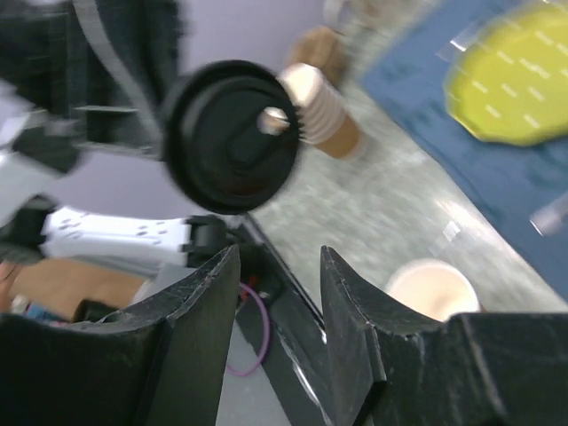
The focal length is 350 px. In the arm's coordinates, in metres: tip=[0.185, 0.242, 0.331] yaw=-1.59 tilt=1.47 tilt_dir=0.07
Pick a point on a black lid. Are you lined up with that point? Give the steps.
Black lid: at (227, 164)
Going straight down, the gripper lands at: (495, 355)
Offset right in the picture: about -0.032 m
Offset up in the picture: about 0.060 m
Picture right, in the arm's axes = (cos(yaw), sin(yaw)) = (cos(-1.59), sin(-1.59)) = (-0.019, -1.000)
Picture up, in the arm's axes = (-sin(yaw), cos(yaw)) = (1.000, -0.019)
Move = offset right * picture right + offset up * picture up = -0.032 * (-0.019, -1.000) + 0.060 * (1.000, -0.019) = (0.061, 0.031) m
Target = tip + move = (0.185, 0.242) + (0.061, 0.031) = (0.246, 0.273) m
Distance to move = sqrt(0.061^2 + 0.031^2) = 0.068 m
Lined up (within 0.02 m)? 0.068 >= 0.02, so no
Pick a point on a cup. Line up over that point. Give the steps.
Cup: at (330, 129)
Going straight down, the gripper lands at: (495, 355)
Offset right in the picture: about -0.112 m
Offset up in the picture: about 0.311 m
Picture right, in the arm's axes = (cos(yaw), sin(yaw)) = (cos(-1.59), sin(-1.59)) = (-0.019, -1.000)
Picture up, in the arm's axes = (-sin(yaw), cos(yaw)) = (1.000, -0.019)
Move = offset right * picture right + offset up * picture up = -0.112 * (-0.019, -1.000) + 0.311 * (1.000, -0.019) = (0.313, 0.106) m
Target = tip + move = (0.185, 0.242) + (0.313, 0.106) = (0.498, 0.348) m
Distance to move = sqrt(0.313^2 + 0.106^2) = 0.330 m
Lined up before the move (within 0.02 m)? 0.330 >= 0.02, so no
